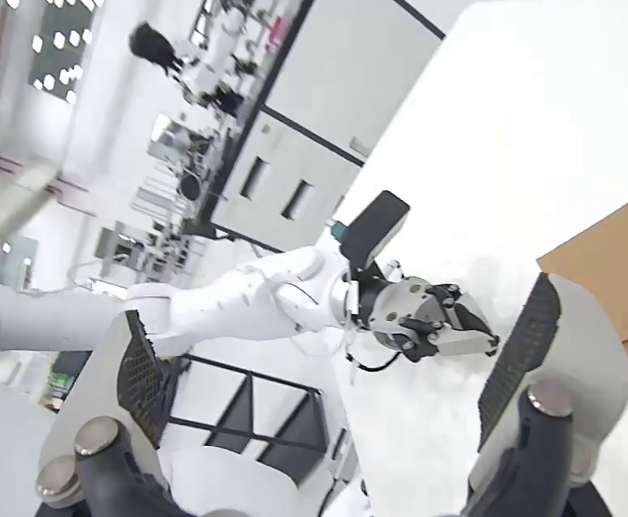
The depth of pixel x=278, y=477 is 0.543 m.
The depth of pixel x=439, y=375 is 0.419 m.
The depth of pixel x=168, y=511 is 0.064 m.
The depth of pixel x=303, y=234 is 1.192 m.
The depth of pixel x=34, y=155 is 5.761 m.
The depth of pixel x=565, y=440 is 0.066 m.
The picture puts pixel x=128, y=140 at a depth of 5.831 m.
